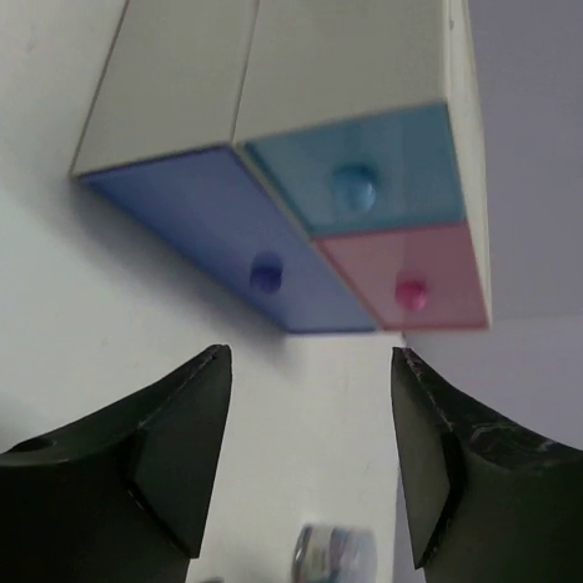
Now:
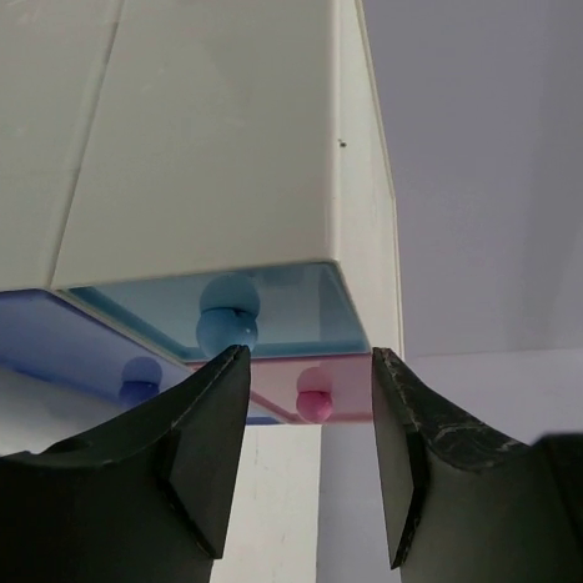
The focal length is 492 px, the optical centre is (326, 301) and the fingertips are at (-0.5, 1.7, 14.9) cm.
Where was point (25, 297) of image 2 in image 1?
[212, 156]
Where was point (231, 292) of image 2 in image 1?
[359, 150]
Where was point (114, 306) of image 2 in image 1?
[268, 169]
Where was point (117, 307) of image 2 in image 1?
[271, 170]
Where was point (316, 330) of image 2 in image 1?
[419, 195]
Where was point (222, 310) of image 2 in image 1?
[350, 171]
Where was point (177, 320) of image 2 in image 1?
[314, 184]
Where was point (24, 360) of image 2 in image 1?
[186, 242]
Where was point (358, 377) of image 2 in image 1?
[454, 263]
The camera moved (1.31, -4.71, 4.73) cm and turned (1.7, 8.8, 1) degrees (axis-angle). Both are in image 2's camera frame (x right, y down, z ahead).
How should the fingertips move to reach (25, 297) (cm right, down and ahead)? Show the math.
In image 1: (212, 156)
Lens distortion: small
Corrected for the turn = (212, 156) rotated by (-1.7, -8.8, -1) degrees = (128, 168)
Shift in y = 168 - 297 = -129 px
Pixels from centre = 168 - 301 = -133 px
Depth = (focal length × move down - pixels from centre × move ahead) / shift = (492 × (-4.71) - (-133) × 4.73) / (-129) = (-2317.32 - (-629.09)) / (-129) = -1688.23 / (-129) = 13.1 cm
Right of the camera = (x - centre x) × depth / focal length = (25 - 326) × 13.1 / 492 = -8.0 cm
Down from the camera = (y - centre y) × depth / focal length = (297 - 301) × 13.1 / 492 = -0.1 cm
From the fingertips = (right, down, depth) - fingertips = (-8.0, -0.1, 13.1) - (-0.5, 1.7, 14.9) = (-7.5, -1.8, -1.8) cm
Between the fingers? no
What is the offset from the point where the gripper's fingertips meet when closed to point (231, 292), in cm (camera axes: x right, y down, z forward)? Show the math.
In image 1: (359, 150)
Lens distortion: small
Corrected for the turn = (359, 150) rotated by (-1.7, -8.8, -1) degrees = (281, 166)
Shift in y = 166 - 292 = -126 px
Pixels from centre = 166 - 301 = -135 px
Depth = (focal length × move down - pixels from centre × move ahead) / shift = (492 × (-4.71) - (-135) × 4.73) / (-126) = (-2317.32 - (-638.55)) / (-126) = -1678.77 / (-126) = 13.3 cm
Right of the camera = (x - centre x) × depth / focal length = (231 - 326) × 13.3 / 492 = -2.6 cm
Down from the camera = (y - centre y) × depth / focal length = (292 - 301) × 13.3 / 492 = -0.2 cm
From the fingertips = (right, down, depth) - fingertips = (-2.6, -0.2, 13.3) - (-0.5, 1.7, 14.9) = (-2.1, -1.9, -1.6) cm
Between the fingers? no
